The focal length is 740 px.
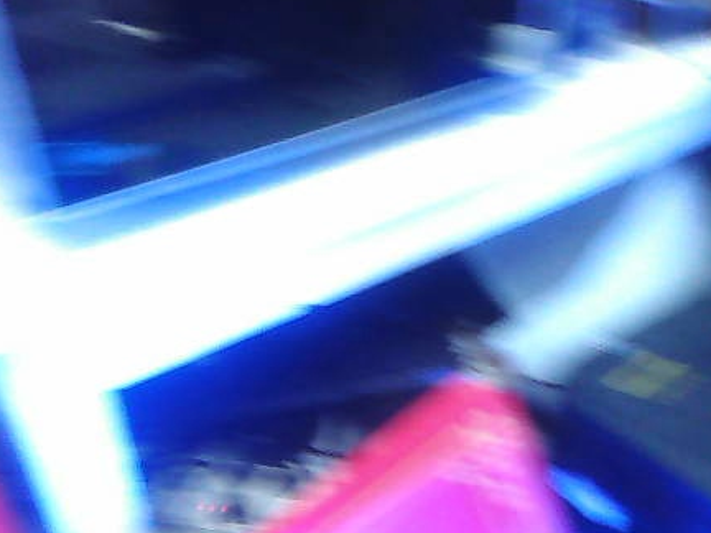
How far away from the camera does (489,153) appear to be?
0.536m

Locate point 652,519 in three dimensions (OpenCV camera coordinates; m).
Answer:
(0.241, 0.205, 0.601)

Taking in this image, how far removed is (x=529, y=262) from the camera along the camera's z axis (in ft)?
2.553

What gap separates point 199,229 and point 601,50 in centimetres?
36.1

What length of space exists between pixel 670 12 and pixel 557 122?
0.226 metres

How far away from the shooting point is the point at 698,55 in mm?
677

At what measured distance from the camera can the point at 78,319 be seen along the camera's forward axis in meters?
0.402

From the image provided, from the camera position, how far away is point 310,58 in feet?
1.648

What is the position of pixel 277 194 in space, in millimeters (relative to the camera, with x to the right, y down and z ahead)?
(-46, -42, 442)

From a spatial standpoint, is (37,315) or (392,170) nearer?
(37,315)

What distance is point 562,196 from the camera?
64.0 centimetres

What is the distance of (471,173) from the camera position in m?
0.541

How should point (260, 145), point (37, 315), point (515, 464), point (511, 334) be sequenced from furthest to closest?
point (511, 334), point (515, 464), point (260, 145), point (37, 315)

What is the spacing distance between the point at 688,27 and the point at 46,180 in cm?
59.0

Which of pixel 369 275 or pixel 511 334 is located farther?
pixel 511 334

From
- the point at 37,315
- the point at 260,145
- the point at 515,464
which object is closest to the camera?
the point at 37,315

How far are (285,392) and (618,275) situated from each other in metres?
0.366

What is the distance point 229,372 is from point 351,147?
43.1 centimetres

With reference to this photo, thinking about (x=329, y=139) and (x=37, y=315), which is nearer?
(x=37, y=315)

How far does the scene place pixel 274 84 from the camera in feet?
1.526

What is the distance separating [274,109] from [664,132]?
401 millimetres

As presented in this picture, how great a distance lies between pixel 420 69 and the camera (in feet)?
1.748

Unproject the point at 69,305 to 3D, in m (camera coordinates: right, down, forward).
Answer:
(-0.146, 0.020, 0.386)
